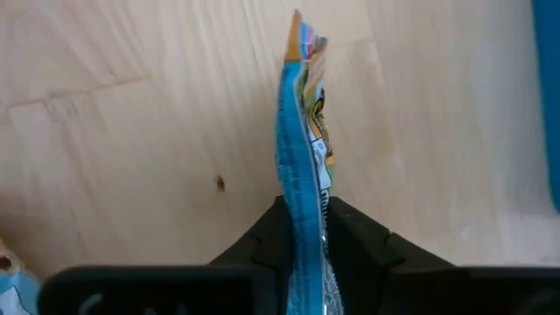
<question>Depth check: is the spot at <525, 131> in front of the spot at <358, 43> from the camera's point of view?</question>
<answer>No.</answer>
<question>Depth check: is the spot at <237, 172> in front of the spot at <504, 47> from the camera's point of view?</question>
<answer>Yes.</answer>
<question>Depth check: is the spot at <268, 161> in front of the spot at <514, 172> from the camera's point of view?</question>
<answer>Yes.</answer>
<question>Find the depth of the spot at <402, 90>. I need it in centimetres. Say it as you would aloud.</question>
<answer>Twelve centimetres.</answer>
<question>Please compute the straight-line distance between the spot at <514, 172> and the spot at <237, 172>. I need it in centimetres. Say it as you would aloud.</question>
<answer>Fourteen centimetres.</answer>
